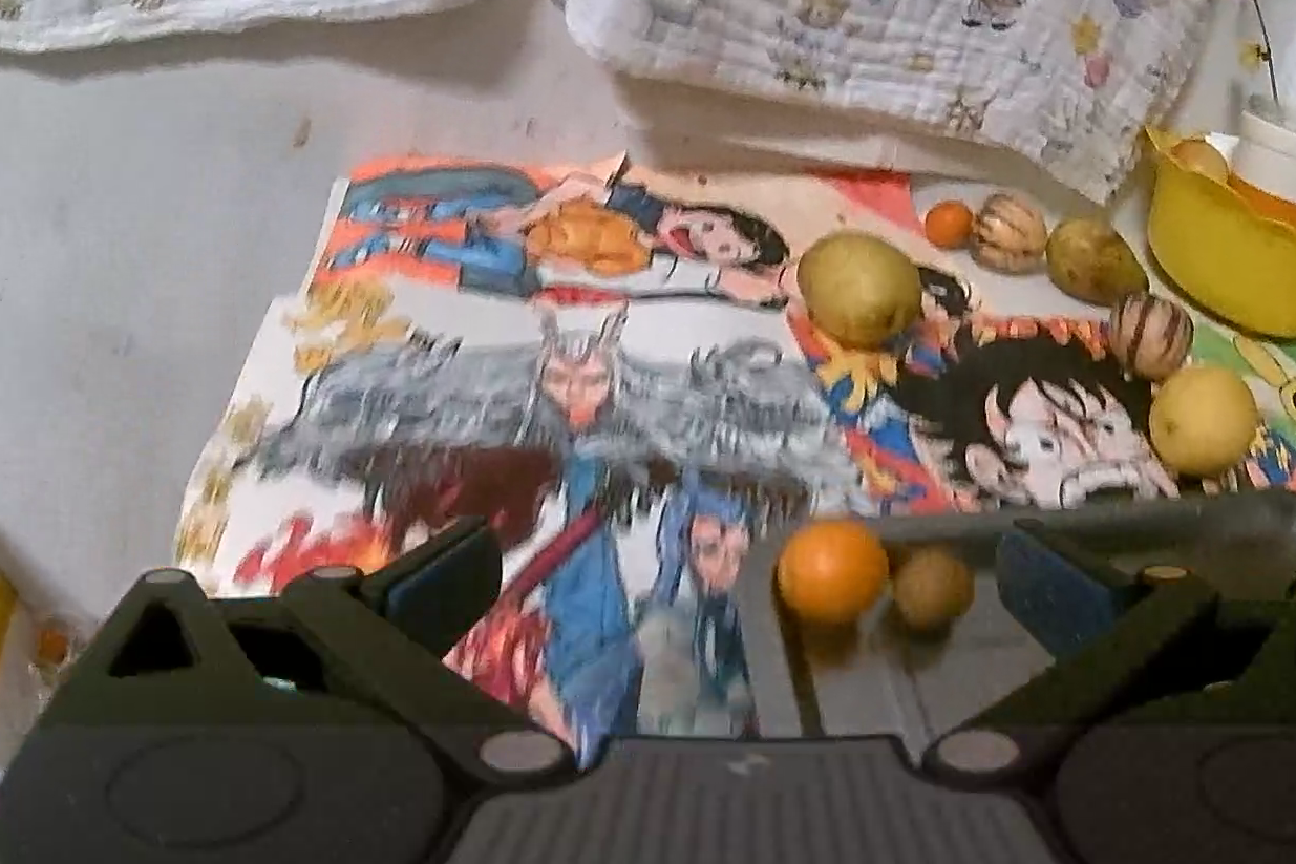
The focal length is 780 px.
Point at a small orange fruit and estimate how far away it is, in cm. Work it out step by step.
Position in the image: (832, 568)
Edge pixels: (791, 610), (871, 530)
Size in pixels = sqrt((871 - 791)^2 + (610 - 530)^2) = 113 px
Physical size ≈ 3.6 cm
Distance = focal length * physical size / size in pixels = 780 * 3.6 / 113 = 24.8 cm
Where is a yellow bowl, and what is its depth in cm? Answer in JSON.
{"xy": [1257, 274], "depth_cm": 45.4}
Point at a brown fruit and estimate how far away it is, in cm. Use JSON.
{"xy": [1006, 240], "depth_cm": 47.7}
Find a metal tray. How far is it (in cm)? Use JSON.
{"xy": [867, 681], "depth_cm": 22.5}
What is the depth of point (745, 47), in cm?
42.4
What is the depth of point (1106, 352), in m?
0.432
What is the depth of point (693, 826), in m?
0.051
